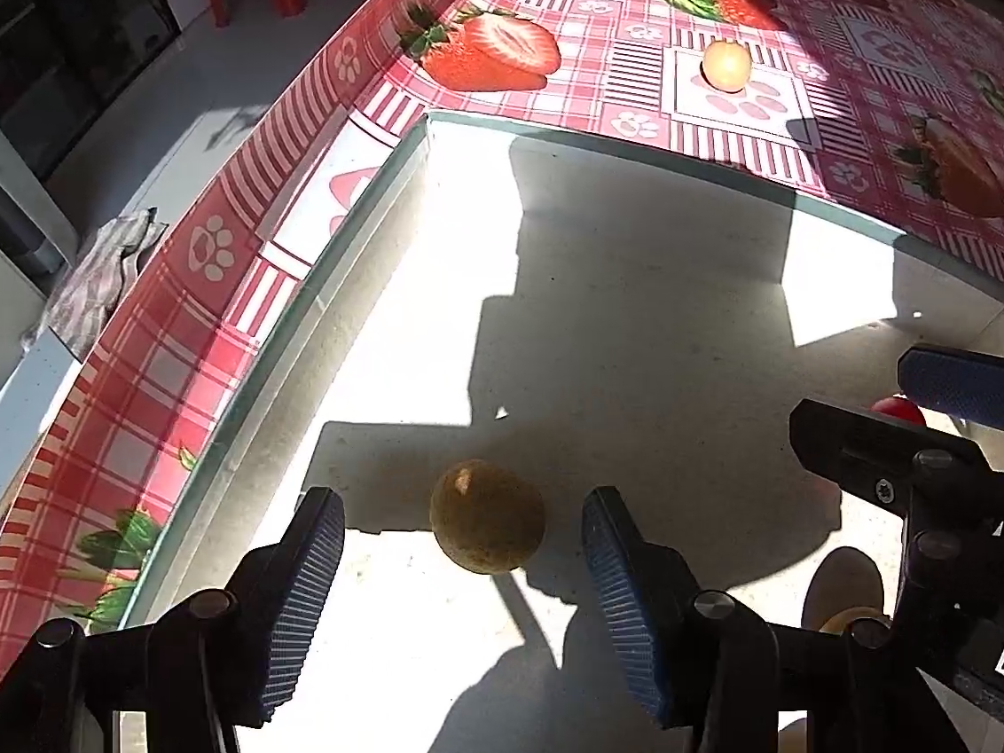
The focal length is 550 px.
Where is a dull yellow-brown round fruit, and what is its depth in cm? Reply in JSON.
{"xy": [489, 518], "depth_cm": 11.5}
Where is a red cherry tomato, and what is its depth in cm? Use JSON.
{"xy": [898, 402], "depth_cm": 11.5}
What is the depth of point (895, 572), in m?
0.10
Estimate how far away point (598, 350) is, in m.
0.15
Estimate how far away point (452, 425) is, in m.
0.14
